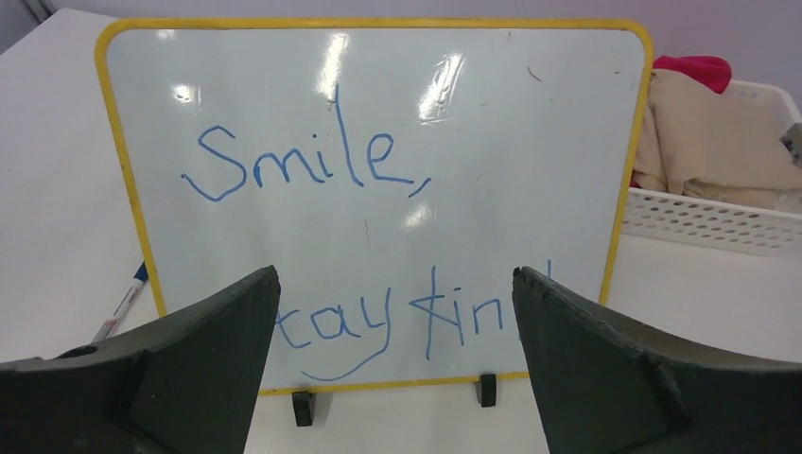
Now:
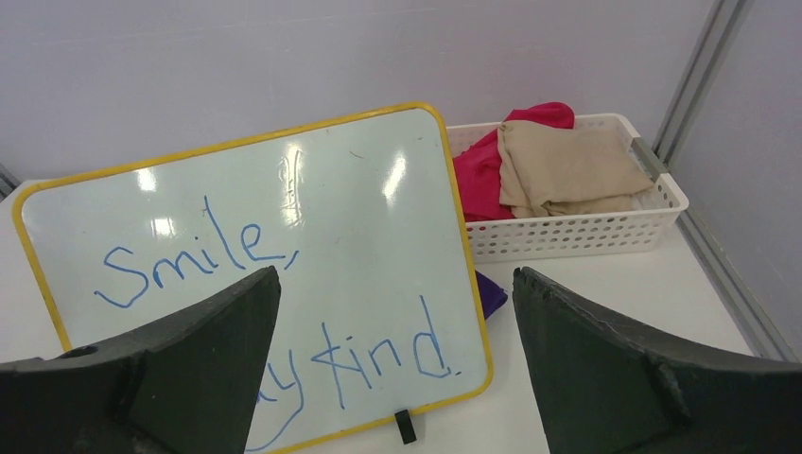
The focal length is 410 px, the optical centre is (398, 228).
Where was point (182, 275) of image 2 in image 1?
[287, 177]
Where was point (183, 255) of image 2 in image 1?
[294, 154]
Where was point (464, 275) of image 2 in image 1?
[604, 247]
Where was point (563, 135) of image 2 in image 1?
[720, 102]
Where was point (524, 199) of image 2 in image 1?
[659, 168]
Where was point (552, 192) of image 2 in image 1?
[703, 169]
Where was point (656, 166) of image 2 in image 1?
out of view
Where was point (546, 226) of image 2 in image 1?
[675, 205]
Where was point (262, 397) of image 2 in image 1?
[345, 330]
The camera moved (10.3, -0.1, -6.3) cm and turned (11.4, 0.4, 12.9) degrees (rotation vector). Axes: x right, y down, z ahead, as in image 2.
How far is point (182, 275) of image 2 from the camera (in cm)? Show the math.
Same point in image 1: (287, 177)
Lens distortion: small
Corrected for the turn = (287, 177) rotated by (-11.4, -0.4, -12.9) degrees = (284, 285)
Parallax in x = 284 - 182 = 102 px
Pixels from centre = 284 - 398 = -114 px
Depth = (focal length * move right - pixels from centre * move ahead) / parallax = (410 * 10.3 - (-114) * (-6.3)) / 102 = (4223 - 718.2) / 102 = 3504.8 / 102 = 34.4 cm
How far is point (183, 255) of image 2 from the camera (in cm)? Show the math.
Same point in image 1: (294, 154)
Lens distortion: small
Corrected for the turn = (294, 154) rotated by (-11.4, -0.4, -12.9) degrees = (287, 261)
Parallax in x = 287 - 183 = 104 px
Pixels from centre = 287 - 398 = -111 px
Depth = (focal length * move right - pixels from centre * move ahead) / parallax = (410 * 10.3 - (-111) * (-6.3)) / 104 = (4223 - 699.3) / 104 = 3523.7 / 104 = 33.9 cm
